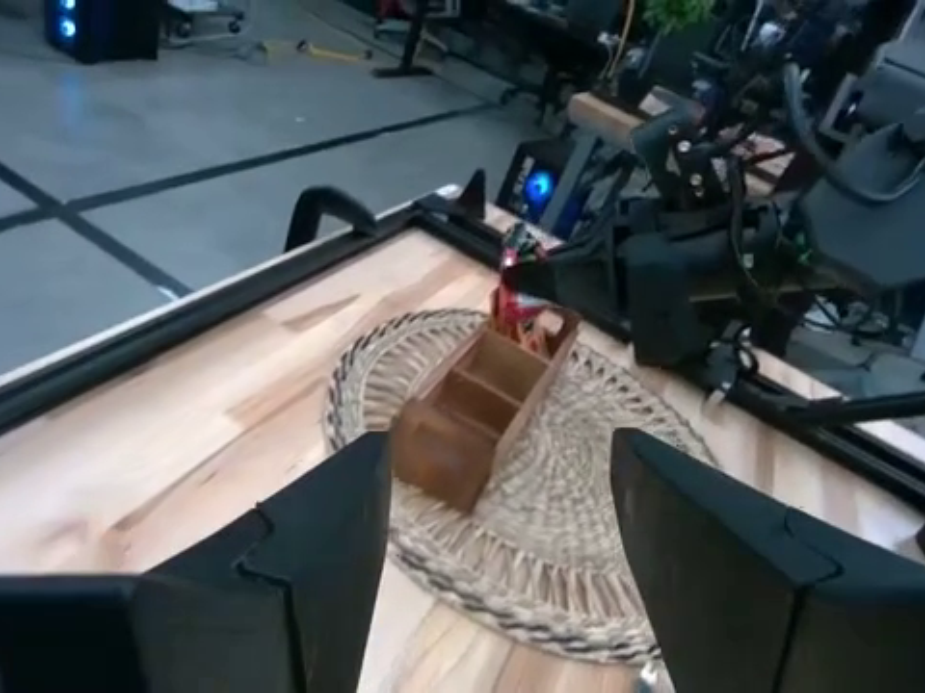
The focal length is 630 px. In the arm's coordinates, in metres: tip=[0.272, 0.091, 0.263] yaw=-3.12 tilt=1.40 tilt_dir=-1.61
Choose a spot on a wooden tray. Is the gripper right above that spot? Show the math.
Wooden tray: at (459, 424)
Going straight down, the gripper lands: below the picture
Error right in the picture ~ 0.061 m
Error up in the picture ~ 0.263 m
Picture right, in the arm's axes = (cos(yaw), sin(yaw)) = (cos(-3.12), sin(-3.12)) = (-1.000, -0.022)
Picture up, in the arm's axes = (-sin(yaw), cos(yaw)) = (0.022, -1.000)
Move = error right * picture right + error up * picture up = 0.061 * (-1.000, -0.022) + 0.263 * (0.022, -1.000) = (-0.055, -0.264) m
Goal = tip + move = (0.272, 0.091) + (-0.055, -0.264) = (0.217, -0.173) m
Length of the move = sqrt((-0.055)**2 + (-0.264)**2) = 0.270 m
Lined up (within 0.02 m)? 0.270 >= 0.02, so no
